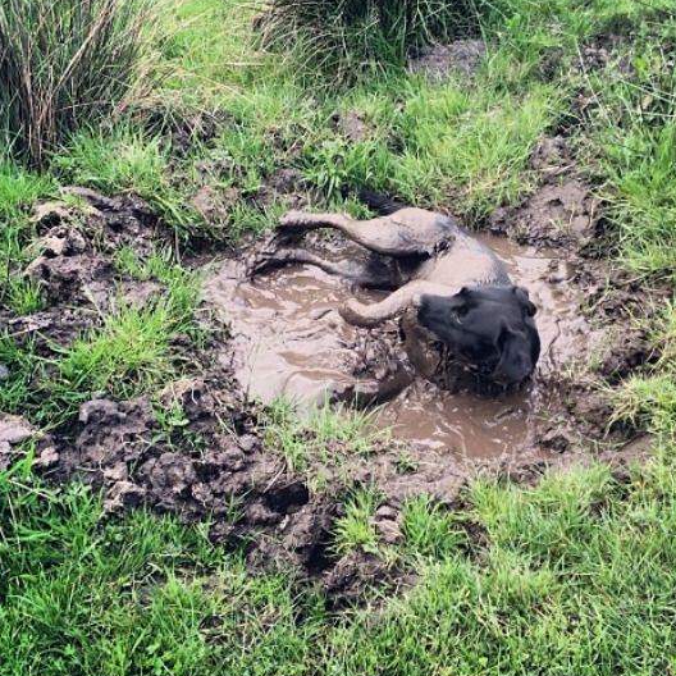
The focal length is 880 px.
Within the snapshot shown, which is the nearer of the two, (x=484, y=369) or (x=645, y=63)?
(x=484, y=369)

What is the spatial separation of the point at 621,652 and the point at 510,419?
1297mm

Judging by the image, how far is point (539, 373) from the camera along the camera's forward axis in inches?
161

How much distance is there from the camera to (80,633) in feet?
9.41

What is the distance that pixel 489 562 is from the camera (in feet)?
10.6

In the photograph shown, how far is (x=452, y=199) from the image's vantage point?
5013 millimetres

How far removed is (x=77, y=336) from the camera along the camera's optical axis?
12.4ft

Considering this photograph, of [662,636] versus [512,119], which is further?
[512,119]

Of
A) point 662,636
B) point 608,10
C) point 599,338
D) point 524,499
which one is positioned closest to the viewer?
point 662,636

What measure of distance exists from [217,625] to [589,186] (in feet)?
10.5

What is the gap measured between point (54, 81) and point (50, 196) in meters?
0.75

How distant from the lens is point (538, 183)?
5031mm

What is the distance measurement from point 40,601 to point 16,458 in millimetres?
585

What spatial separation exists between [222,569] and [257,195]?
8.29 ft

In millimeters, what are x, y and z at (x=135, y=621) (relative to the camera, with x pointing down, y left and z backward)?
(942, 672, -2936)

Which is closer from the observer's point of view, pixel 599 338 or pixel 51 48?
pixel 599 338

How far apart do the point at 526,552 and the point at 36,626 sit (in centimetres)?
172

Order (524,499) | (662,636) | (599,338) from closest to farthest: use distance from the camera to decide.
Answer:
(662,636) < (524,499) < (599,338)

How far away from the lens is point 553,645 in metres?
2.86

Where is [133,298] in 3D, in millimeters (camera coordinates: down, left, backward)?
(-181, 944, -4101)

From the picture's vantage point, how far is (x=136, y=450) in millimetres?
3417

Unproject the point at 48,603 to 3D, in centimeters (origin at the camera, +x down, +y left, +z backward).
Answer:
(88, 96, -293)

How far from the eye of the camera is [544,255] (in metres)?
4.79
